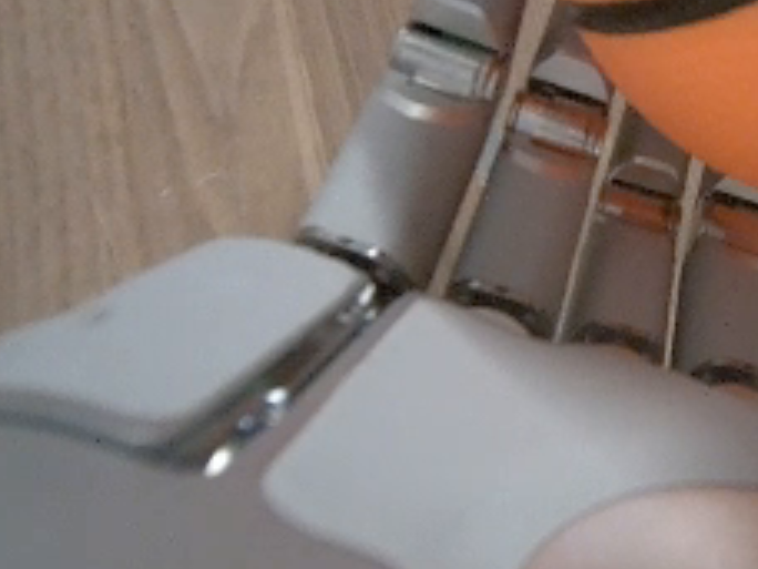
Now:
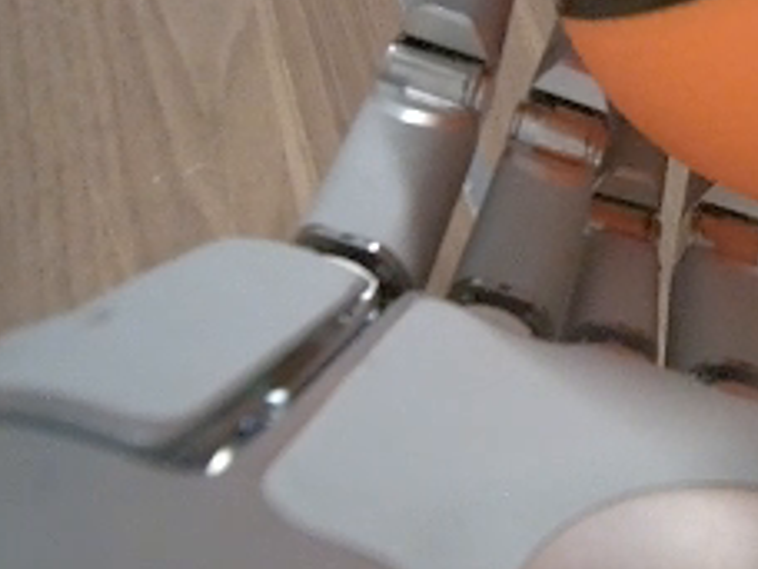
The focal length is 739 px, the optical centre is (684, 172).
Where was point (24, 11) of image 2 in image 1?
[28, 13]
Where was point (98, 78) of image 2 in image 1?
[104, 83]
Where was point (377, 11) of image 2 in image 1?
out of view
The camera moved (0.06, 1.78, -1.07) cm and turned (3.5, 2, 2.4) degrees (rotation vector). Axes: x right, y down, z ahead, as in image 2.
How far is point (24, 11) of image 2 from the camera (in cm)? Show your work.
In image 1: (28, 13)
Lens distortion: small, but non-square pixels can throw off triangulation
Estimated depth ≈ 17.1 cm
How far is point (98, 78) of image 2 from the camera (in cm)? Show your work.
In image 1: (104, 83)
Lens distortion: small
Corrected for the turn = (104, 83) rotated by (-3.5, -2, -2.4) degrees = (62, 152)
Parallax in y = 152 - 78 = 74 px
Pixels from centre = 152 - 172 = -20 px
Depth = (focal length · move down - pixels from centre · move ahead) / parallax = (739 · 1.78 - (-20) · (-1.07)) / 74 = (1315.42 - 21.4) / 74 = 1294.02 / 74 = 17.5 cm
